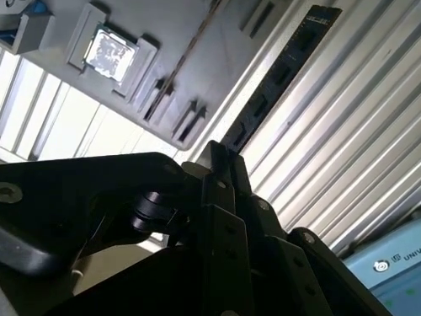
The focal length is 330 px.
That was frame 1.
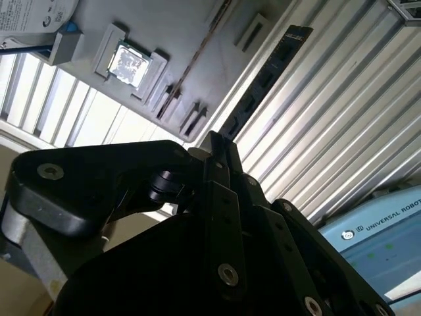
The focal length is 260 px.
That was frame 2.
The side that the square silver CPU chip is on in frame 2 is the left.
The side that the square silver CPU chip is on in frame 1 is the left.
